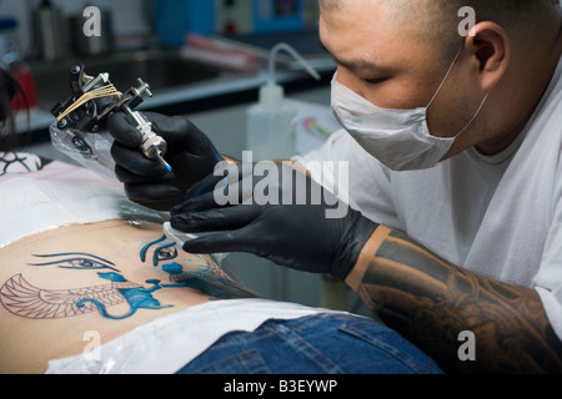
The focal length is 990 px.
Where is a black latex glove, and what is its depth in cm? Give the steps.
Pixel: (274, 222)
Opposite edges: (174, 207), (369, 237)
Apparent span = √((369 - 174)² + (237 - 207)²) = 197 px
True span ≈ 20.0 cm
Depth = focal length · true span / apparent span = 990 · 20.0 / 197 = 100.5 cm
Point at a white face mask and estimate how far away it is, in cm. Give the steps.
Pixel: (392, 130)
Opposite edges: (332, 107), (448, 150)
Apparent span = √((448 - 332)² + (150 - 107)²) = 124 px
True span ≈ 13.1 cm
Depth = focal length · true span / apparent span = 990 · 13.1 / 124 = 104.6 cm
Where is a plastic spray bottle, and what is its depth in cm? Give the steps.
Pixel: (274, 115)
Opposite edges: (266, 158), (286, 44)
Apparent span = √((286 - 266)² + (158 - 44)²) = 116 px
True span ≈ 17.7 cm
Depth = focal length · true span / apparent span = 990 · 17.7 / 116 = 151.1 cm
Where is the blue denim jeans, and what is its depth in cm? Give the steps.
Pixel: (315, 349)
Opposite edges: (177, 372), (425, 354)
Apparent span = √((425 - 177)² + (372 - 354)²) = 249 px
True span ≈ 21.6 cm
Depth = focal length · true span / apparent span = 990 · 21.6 / 249 = 85.9 cm
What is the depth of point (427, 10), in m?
0.963
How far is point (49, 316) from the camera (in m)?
0.913
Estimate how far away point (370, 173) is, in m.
1.240
